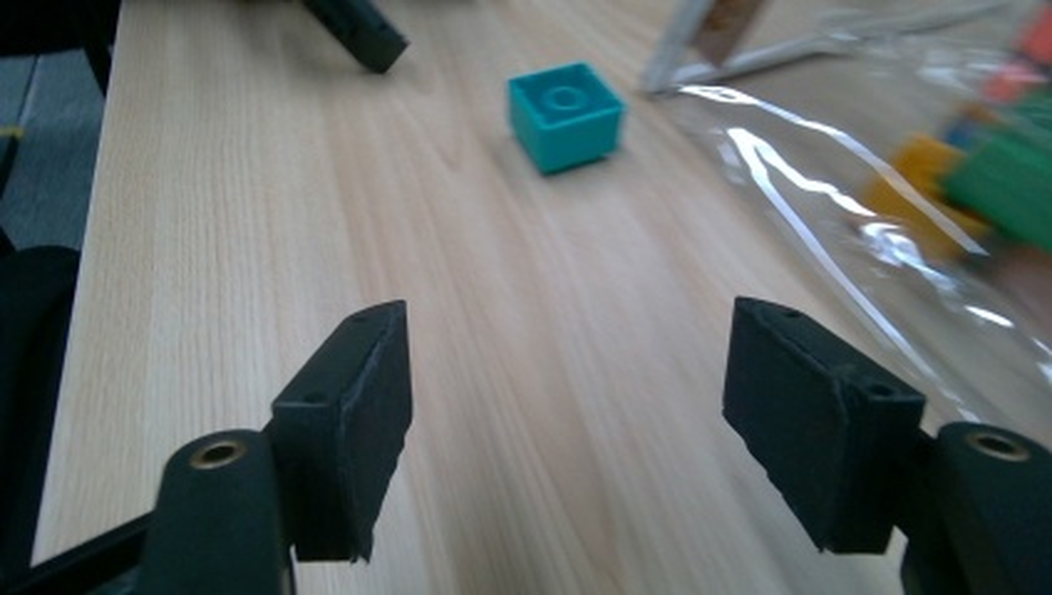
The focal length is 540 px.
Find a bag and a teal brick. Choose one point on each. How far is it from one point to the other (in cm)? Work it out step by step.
Bag: pixel (872, 209), depth: about 18.5 cm
Teal brick: pixel (566, 117), depth: about 18.5 cm
Offset in the image plane: about 11.0 cm
Depth offset = 18.5 - 18.5 = 0.0 cm
Distance = sqrt(offset in the image plane^2 + depth offset^2) = sqrt(11.0^2 + 0.0^2) = 11.0 cm
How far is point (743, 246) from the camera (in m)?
0.176
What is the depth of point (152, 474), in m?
0.133
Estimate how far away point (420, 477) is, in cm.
13.3
